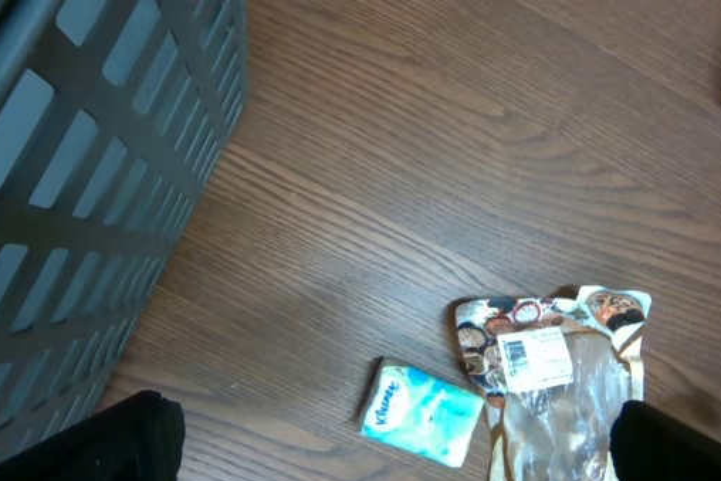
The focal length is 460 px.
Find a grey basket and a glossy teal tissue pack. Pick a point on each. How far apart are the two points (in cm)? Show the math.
Grey basket: at (92, 85), depth ≈ 12.5 cm
Glossy teal tissue pack: at (420, 412), depth ≈ 30.9 cm
Gap across the image ≈ 18.2 cm
Depth gap = 30.9 - 12.5 = 18.4 cm
Straight-line distance = √(gap across the image² + depth gap²) = √(18.2² + 18.4²) = 25.9 cm
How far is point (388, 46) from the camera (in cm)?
35.2
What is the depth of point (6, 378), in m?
0.150
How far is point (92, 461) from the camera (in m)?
0.072
